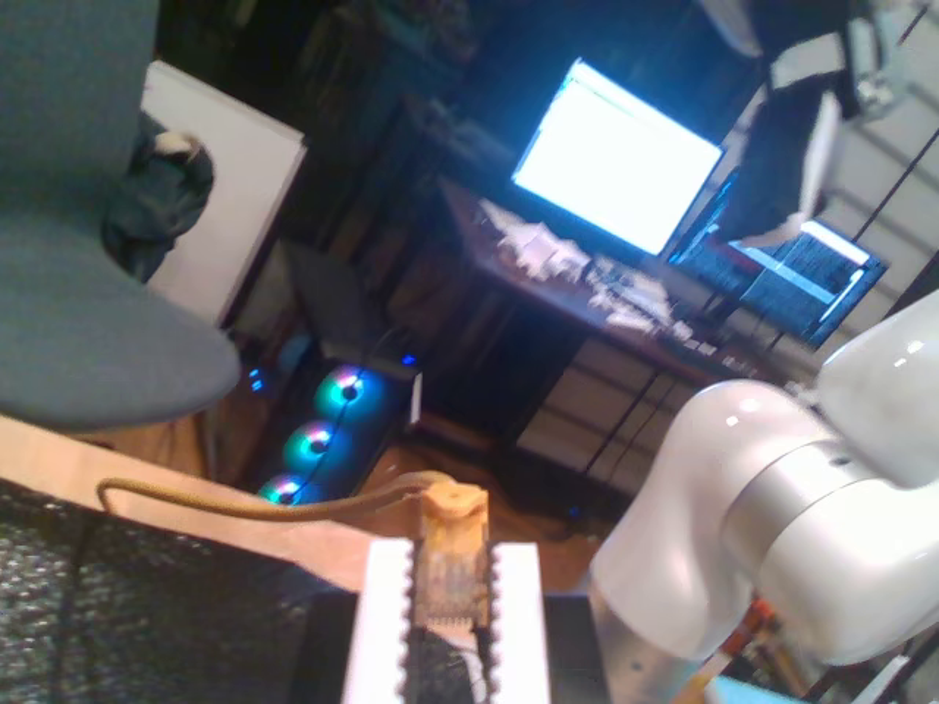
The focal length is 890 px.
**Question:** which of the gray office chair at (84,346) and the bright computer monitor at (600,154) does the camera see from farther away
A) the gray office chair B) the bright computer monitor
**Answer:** B)

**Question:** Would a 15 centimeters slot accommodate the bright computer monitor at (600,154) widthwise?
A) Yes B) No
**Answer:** B)

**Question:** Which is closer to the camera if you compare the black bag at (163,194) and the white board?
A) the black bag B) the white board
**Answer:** A)

